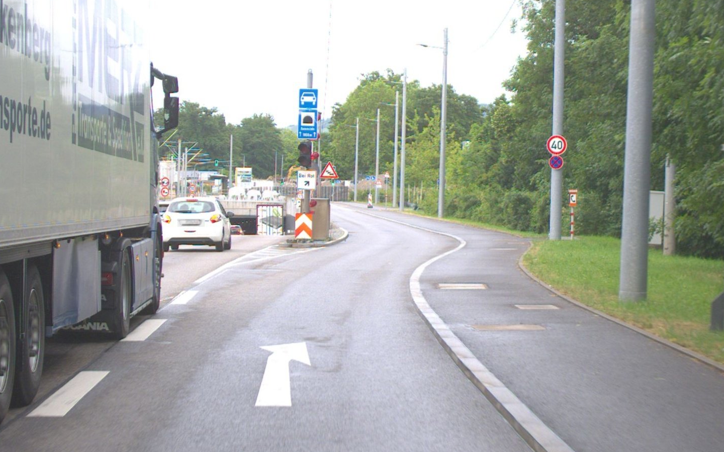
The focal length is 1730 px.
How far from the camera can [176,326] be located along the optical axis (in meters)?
19.6

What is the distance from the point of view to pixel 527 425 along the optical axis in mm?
11130

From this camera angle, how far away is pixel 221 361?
15.2 m

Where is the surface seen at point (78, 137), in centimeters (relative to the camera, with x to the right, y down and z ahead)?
(-213, -66, 1292)

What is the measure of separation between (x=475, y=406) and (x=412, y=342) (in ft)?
17.7

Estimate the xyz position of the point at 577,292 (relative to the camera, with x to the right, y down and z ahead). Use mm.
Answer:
(2967, 907, 24022)

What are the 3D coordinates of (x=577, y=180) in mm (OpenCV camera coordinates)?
(7931, -1678, 64036)

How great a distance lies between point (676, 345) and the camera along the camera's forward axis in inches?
648

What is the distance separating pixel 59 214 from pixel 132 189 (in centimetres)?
455

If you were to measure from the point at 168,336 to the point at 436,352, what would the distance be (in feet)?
9.87

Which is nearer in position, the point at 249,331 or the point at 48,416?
the point at 48,416

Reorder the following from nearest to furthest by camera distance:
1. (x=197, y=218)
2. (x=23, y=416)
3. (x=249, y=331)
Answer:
(x=23, y=416) → (x=249, y=331) → (x=197, y=218)

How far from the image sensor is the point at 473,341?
17.0m

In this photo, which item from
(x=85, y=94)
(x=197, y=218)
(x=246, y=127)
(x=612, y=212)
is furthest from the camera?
(x=612, y=212)

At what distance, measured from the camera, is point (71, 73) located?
494 inches

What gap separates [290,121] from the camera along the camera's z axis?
171 ft

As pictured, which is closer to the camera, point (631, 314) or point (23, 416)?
point (23, 416)

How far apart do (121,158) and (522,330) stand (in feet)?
16.6

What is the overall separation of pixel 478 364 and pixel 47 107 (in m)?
4.95

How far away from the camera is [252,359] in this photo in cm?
1556

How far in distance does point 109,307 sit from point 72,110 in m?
4.34

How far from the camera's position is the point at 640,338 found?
688 inches
